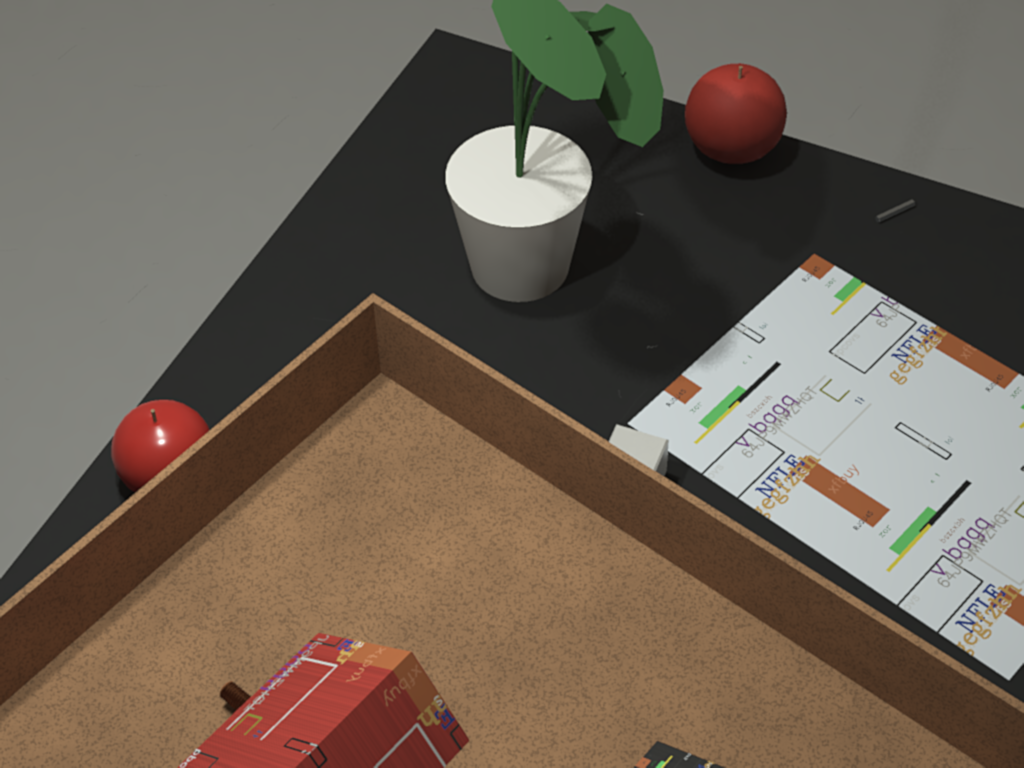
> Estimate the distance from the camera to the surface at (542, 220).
Maybe 1232 mm.
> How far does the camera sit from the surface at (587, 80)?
1093 mm or so.
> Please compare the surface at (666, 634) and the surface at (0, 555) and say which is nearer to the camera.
The surface at (666, 634) is closest.
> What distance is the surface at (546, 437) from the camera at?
The camera is 1166 mm from the surface at (546, 437).
